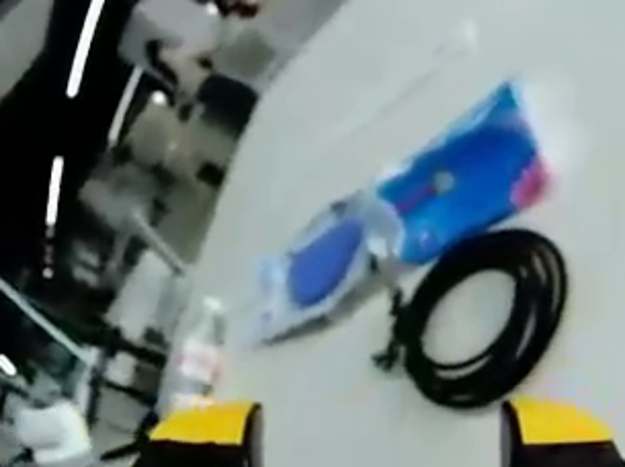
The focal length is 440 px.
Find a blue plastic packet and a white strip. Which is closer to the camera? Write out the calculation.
Blue plastic packet: pixel (480, 171), depth ~ 28.8 cm
White strip: pixel (80, 52), depth ~ 352.2 cm
Compare the depths: 28.8 < 352.2
Answer: blue plastic packet
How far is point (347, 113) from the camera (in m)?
0.569
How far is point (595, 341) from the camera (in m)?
0.177
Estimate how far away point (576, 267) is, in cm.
20.5
